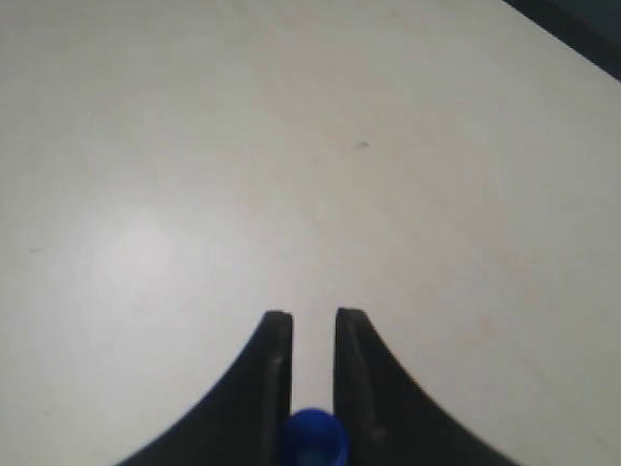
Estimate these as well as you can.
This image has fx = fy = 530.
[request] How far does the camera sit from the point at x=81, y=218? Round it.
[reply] 31 cm
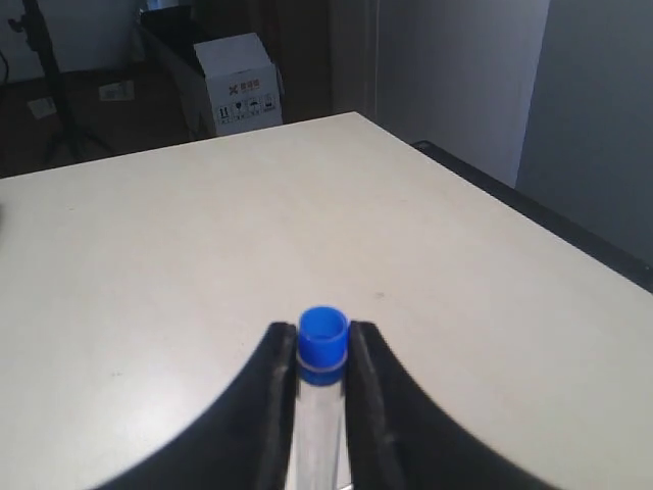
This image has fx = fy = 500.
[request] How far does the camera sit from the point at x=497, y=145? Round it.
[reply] 100 cm
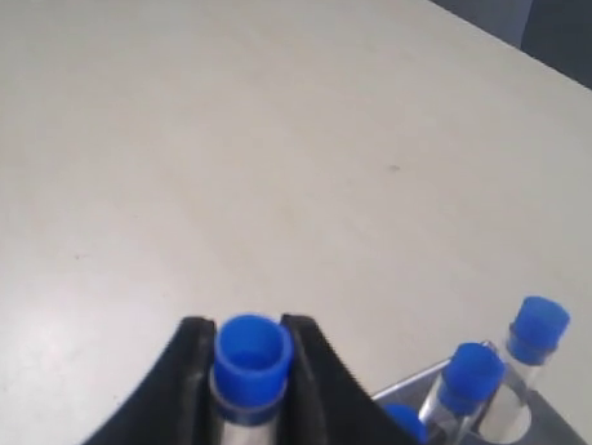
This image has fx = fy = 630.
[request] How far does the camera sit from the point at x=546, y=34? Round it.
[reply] 94 cm
